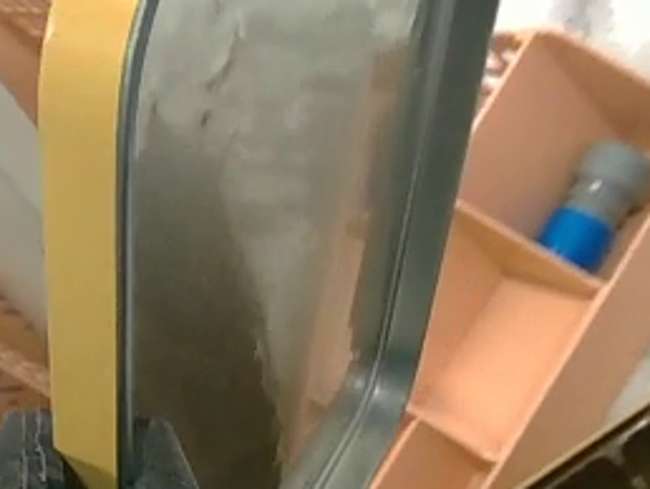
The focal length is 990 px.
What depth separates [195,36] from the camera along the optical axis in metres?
0.146

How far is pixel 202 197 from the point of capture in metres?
0.158

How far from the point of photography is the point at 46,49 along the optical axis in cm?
9.3

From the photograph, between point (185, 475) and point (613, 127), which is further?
point (613, 127)

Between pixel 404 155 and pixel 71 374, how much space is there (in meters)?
0.151

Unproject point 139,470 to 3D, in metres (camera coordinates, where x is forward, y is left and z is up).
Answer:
(0.117, 0.022, -0.027)

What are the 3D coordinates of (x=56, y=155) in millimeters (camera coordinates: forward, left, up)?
(96, 27, 9)

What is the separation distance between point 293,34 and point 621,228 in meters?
0.323

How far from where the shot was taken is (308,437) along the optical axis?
24.1cm

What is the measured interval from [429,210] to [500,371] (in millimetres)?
185

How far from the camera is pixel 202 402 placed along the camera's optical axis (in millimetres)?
170

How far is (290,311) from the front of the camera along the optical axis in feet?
0.666

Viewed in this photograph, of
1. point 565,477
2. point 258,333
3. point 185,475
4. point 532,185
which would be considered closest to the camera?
point 185,475

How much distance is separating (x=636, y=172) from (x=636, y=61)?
94 millimetres

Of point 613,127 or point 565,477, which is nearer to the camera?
point 565,477

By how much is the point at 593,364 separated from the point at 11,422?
1.031 ft

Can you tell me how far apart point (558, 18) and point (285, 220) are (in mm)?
419

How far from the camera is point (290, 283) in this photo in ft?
0.650

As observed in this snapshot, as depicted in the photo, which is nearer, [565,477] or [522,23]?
[565,477]

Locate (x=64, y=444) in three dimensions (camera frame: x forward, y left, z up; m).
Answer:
(0.114, 0.031, -0.024)

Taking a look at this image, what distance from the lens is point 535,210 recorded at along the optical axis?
462 millimetres

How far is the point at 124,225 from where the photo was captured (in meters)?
0.099

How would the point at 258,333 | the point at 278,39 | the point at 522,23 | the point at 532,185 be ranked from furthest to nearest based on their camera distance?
the point at 522,23 → the point at 532,185 → the point at 258,333 → the point at 278,39
